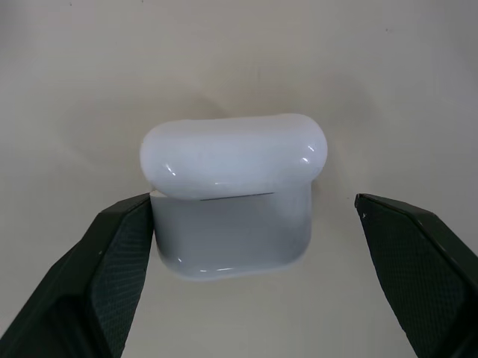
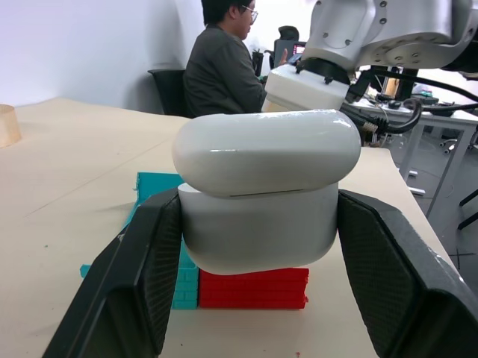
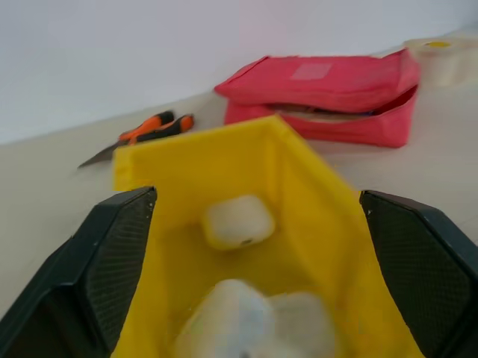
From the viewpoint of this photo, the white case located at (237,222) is 21.8 centimeters away.
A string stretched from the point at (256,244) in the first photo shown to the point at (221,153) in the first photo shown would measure 3.0 centimeters.
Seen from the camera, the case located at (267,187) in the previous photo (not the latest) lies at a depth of 8.0 centimeters.
